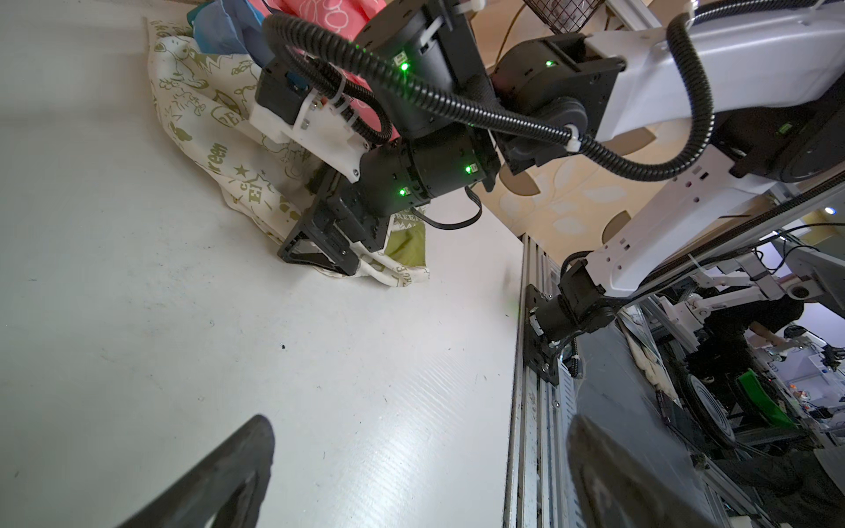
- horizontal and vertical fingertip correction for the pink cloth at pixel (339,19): left 3.7 inches and up 6.8 inches
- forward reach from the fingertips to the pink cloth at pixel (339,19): 14.8 inches
